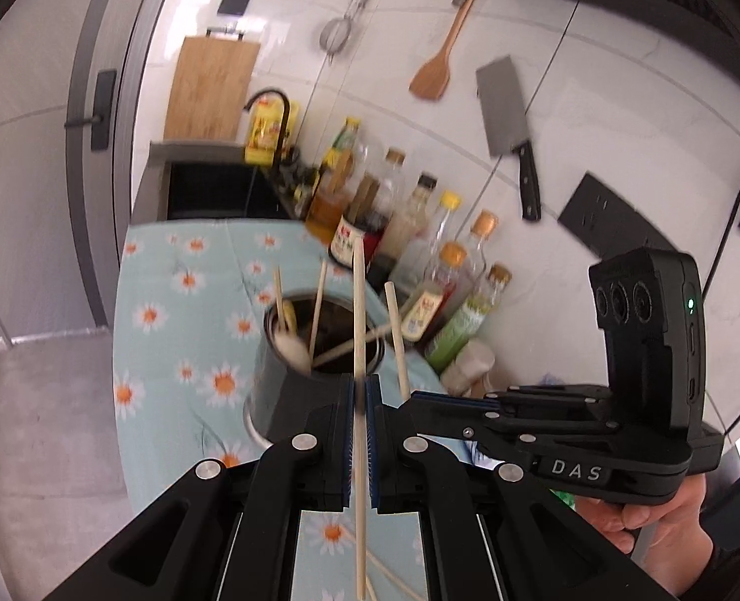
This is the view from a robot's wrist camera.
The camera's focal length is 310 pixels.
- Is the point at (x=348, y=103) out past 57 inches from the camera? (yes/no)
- no
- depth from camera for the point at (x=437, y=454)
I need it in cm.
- The camera is 7.3 centimeters from the point at (x=437, y=454).
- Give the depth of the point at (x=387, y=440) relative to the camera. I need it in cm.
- Somewhere near 8.1 centimeters.
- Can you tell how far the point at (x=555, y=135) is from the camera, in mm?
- The point at (x=555, y=135) sits about 343 millimeters away.
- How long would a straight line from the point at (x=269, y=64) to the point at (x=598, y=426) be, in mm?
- I'd say 1133 millimeters.
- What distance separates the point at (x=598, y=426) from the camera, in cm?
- About 10.0 centimeters from the camera.
